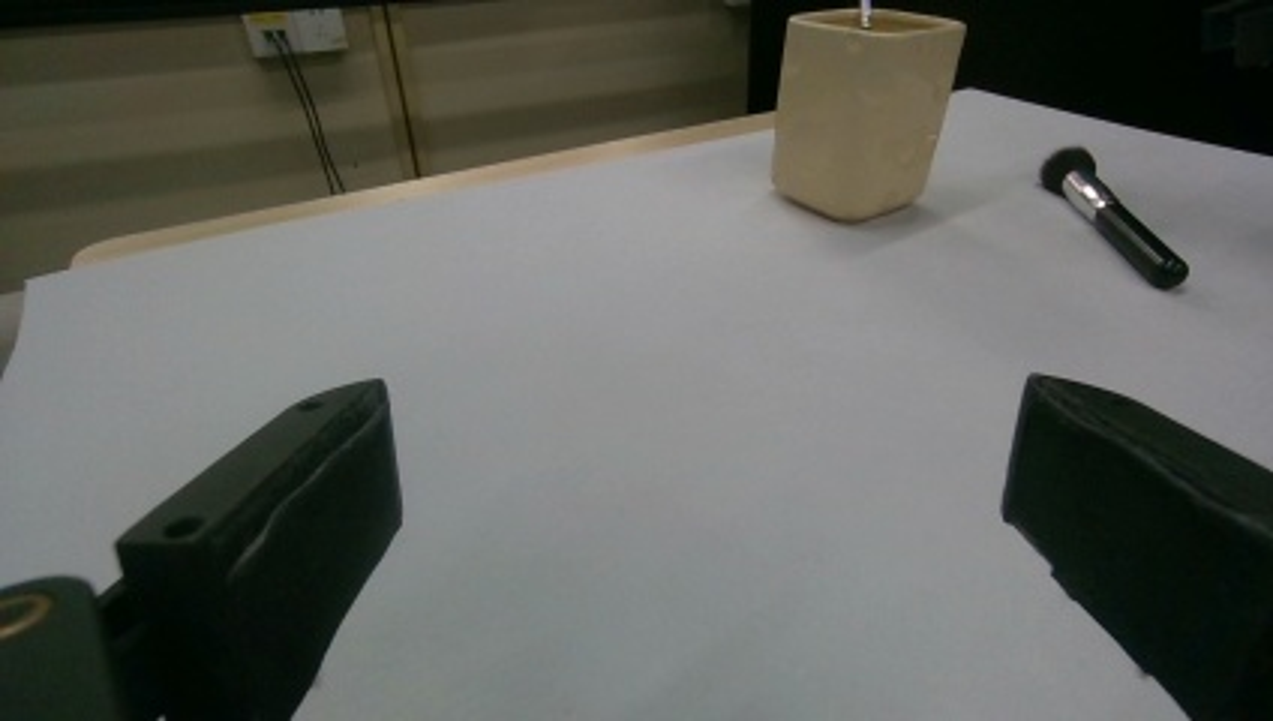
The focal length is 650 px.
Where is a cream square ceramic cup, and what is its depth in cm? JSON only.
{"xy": [869, 79], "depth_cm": 34.5}
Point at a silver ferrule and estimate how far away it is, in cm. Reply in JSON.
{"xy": [1088, 196], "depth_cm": 40.2}
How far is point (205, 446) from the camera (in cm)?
23.9
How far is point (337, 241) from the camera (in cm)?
37.7
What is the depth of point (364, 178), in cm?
142.0
